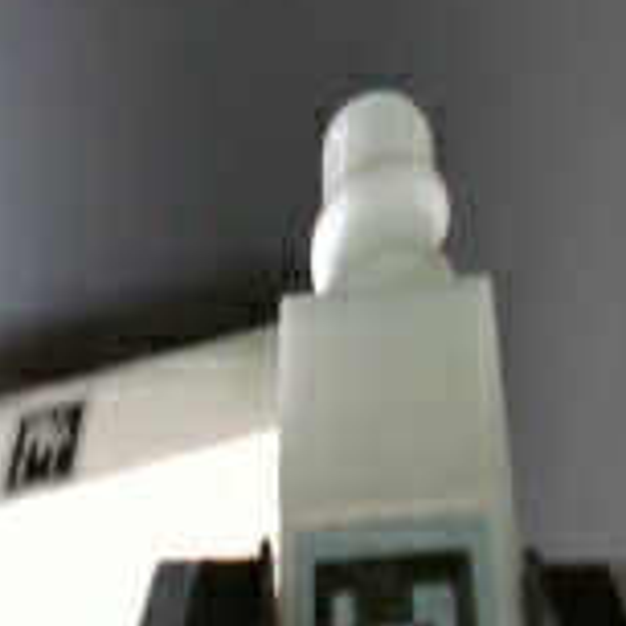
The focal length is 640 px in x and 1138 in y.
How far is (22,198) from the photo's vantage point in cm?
19.8

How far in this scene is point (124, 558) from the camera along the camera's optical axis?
0.240 m

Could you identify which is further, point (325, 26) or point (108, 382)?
point (108, 382)

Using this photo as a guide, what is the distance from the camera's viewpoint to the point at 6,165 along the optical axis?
0.638 feet

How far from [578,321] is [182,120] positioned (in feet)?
0.470

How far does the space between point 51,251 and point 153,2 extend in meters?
0.057

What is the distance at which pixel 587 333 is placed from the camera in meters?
0.231

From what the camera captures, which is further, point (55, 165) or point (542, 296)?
point (542, 296)

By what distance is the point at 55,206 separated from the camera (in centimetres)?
20.0

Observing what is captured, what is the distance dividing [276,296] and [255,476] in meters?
0.034

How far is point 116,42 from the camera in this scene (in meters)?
0.185

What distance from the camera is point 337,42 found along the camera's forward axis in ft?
0.620

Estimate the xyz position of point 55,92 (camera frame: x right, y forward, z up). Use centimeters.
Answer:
(-7.3, 18.8, 3.6)

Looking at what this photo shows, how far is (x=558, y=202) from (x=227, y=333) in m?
0.114

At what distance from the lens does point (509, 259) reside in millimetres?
217

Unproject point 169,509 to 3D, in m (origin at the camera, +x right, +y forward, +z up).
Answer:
(-0.049, 0.229, -0.038)

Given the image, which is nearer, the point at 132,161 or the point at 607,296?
the point at 132,161

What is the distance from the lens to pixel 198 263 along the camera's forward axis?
21.0 cm

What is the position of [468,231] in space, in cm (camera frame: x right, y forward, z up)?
(5.2, 21.3, 1.5)

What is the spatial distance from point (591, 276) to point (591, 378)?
0.027 meters

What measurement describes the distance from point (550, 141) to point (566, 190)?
0.043 ft
